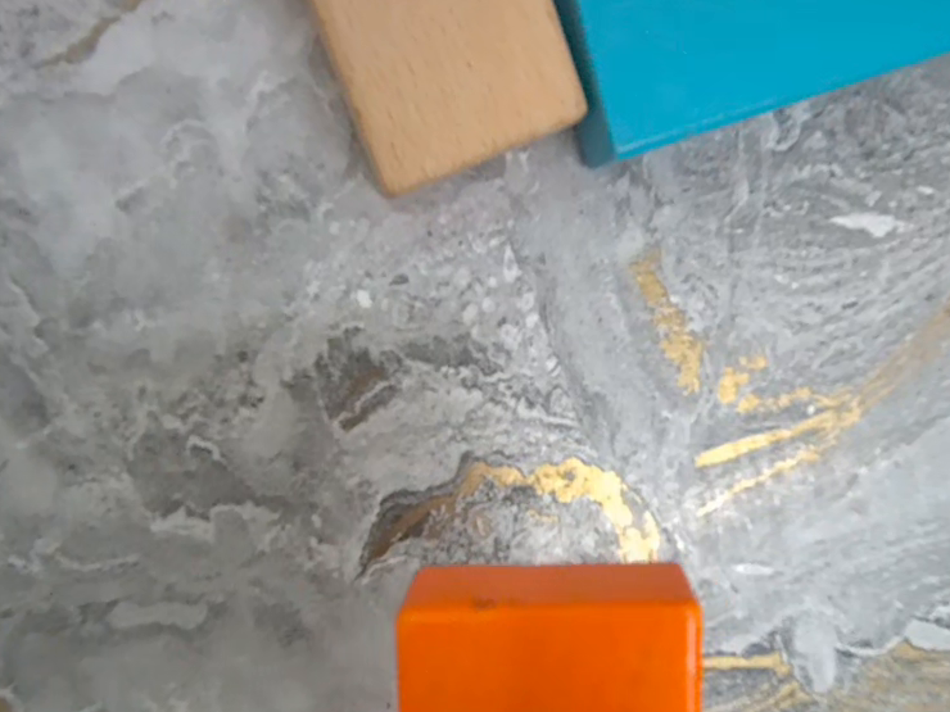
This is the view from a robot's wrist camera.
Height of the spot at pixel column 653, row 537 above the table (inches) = 0
